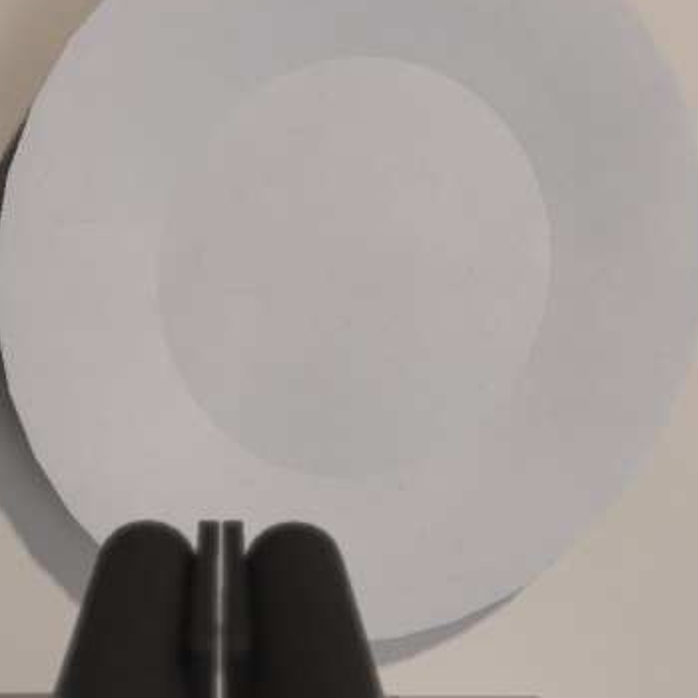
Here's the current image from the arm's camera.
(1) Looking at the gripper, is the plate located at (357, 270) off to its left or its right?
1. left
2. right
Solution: 2.
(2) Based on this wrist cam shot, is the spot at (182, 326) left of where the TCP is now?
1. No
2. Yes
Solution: 2.
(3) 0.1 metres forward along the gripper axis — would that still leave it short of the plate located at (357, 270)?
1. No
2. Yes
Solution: 2.
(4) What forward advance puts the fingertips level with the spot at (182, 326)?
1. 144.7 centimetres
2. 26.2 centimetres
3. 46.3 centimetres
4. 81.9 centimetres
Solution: 2.
